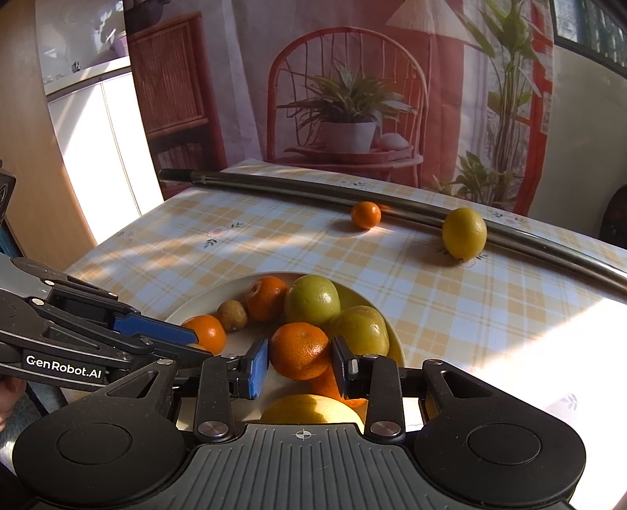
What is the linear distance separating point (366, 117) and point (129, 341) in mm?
709

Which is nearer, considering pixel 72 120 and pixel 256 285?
pixel 256 285

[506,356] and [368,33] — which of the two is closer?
[506,356]

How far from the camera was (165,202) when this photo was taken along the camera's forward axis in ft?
1.66

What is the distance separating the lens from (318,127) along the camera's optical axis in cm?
65.8

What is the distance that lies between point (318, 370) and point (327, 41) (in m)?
0.69

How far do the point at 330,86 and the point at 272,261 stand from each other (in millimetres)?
512

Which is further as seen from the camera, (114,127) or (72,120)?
(114,127)

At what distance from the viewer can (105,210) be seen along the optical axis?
1052 millimetres

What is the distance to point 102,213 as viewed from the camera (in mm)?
1044

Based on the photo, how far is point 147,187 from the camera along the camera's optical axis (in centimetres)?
119.6

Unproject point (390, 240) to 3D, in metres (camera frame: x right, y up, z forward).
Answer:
(0.110, 0.042, 0.346)

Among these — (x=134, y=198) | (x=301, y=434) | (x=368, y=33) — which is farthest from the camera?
(x=134, y=198)

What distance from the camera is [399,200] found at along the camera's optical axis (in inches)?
14.44

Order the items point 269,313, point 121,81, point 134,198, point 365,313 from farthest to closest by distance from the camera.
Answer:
point 134,198 → point 121,81 → point 269,313 → point 365,313

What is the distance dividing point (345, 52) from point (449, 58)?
27.9 centimetres

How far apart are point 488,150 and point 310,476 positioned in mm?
941

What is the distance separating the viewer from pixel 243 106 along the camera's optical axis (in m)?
0.62

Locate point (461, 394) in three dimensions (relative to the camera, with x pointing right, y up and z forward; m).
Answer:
(0.047, -0.035, 0.070)

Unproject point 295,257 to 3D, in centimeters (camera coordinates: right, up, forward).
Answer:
(-0.6, 2.0, 33.6)

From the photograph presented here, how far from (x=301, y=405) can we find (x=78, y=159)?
1.26 metres

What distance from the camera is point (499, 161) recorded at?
2.299ft

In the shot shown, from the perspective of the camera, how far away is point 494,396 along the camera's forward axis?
6.0 centimetres
